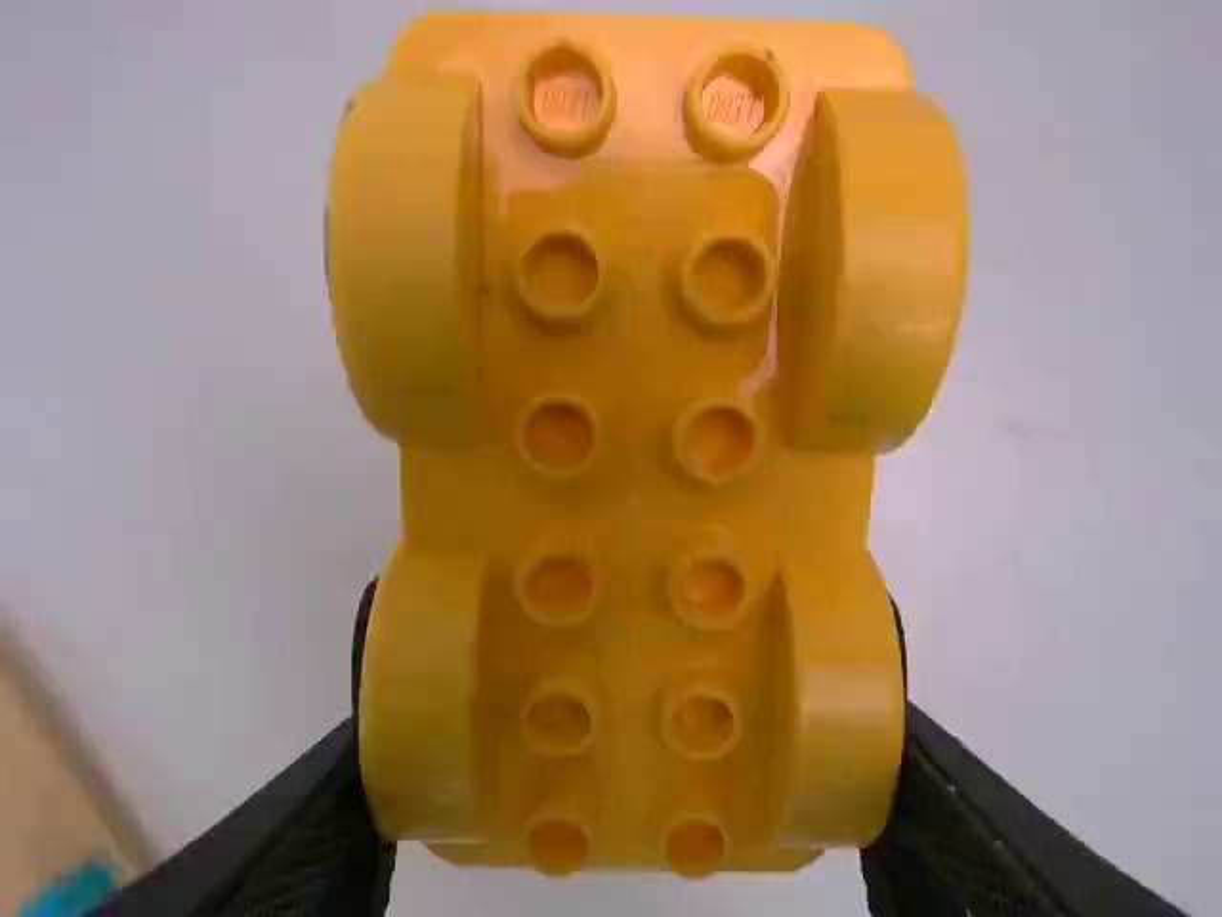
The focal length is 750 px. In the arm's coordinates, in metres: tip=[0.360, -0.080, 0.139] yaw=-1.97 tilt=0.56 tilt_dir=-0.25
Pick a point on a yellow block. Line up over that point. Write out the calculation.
Yellow block: at (646, 258)
Where the gripper would land: (631, 736)
Error right in the picture ~ 0.004 m
Error up in the picture ~ 0.053 m
Picture right, in the arm's axes = (cos(yaw), sin(yaw)) = (cos(-1.97), sin(-1.97)) = (-0.389, -0.921)
Picture up, in the arm's axes = (-sin(yaw), cos(yaw)) = (0.921, -0.389)
Move = error right * picture right + error up * picture up = 0.004 * (-0.389, -0.921) + 0.053 * (0.921, -0.389) = (0.047, -0.024) m
Goal = tip + move = (0.360, -0.080) + (0.047, -0.024) = (0.407, -0.104) m
Length of the move = sqrt(0.047**2 + (-0.024)**2) = 0.053 m
Already lined up (within 0.02 m)? 0.053 >= 0.02, so no
